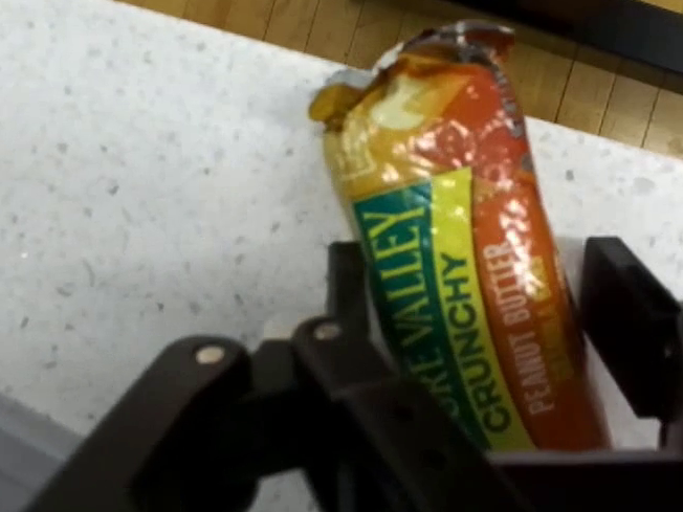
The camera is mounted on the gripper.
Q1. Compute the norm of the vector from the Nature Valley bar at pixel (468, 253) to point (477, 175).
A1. About 0.015 m.

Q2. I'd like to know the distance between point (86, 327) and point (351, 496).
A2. About 0.101 m.

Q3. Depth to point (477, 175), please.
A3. About 0.148 m.

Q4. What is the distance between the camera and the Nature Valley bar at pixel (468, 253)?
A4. About 0.148 m.

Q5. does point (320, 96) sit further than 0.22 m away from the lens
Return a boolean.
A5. False

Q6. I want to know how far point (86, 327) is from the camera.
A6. About 0.184 m.

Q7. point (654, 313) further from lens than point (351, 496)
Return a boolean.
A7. True

